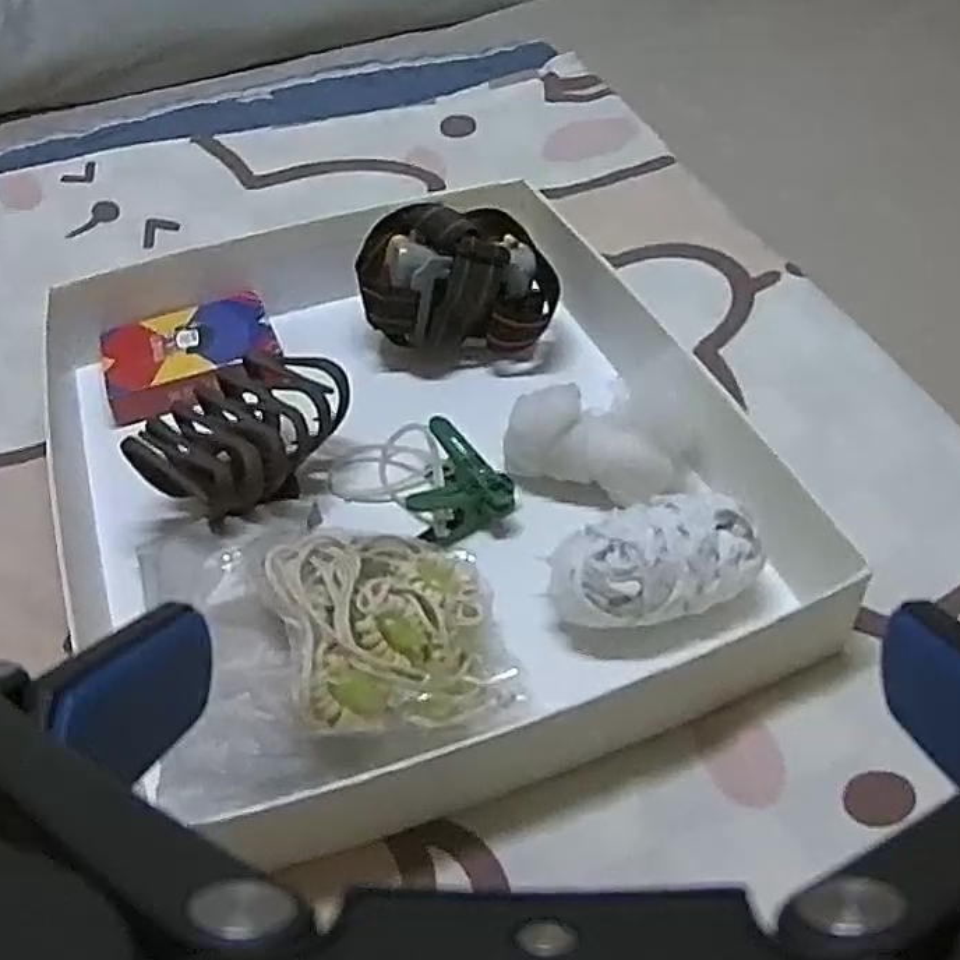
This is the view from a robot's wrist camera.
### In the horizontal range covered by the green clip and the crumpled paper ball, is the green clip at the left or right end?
Left

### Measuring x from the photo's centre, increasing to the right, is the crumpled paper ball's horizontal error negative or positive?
Positive

